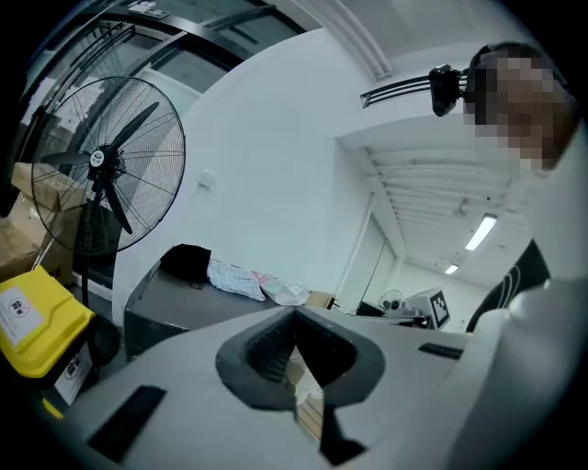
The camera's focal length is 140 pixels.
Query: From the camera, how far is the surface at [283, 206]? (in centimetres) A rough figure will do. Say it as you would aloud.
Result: one hundred fourteen centimetres
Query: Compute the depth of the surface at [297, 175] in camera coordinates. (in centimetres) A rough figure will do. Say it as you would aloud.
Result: one hundred seventeen centimetres
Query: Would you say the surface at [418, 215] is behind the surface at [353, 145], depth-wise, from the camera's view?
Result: yes
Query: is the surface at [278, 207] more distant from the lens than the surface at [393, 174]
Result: no
